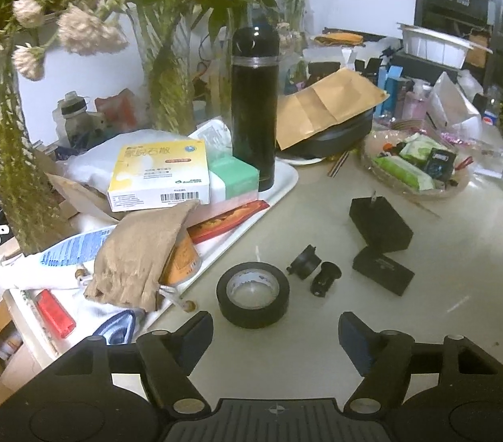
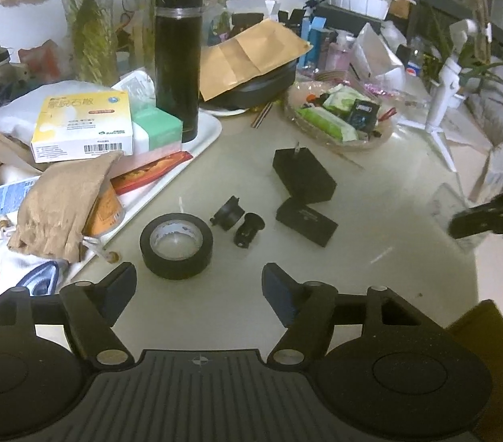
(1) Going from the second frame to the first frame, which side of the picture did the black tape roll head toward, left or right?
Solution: Right
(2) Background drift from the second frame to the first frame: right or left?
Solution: Right
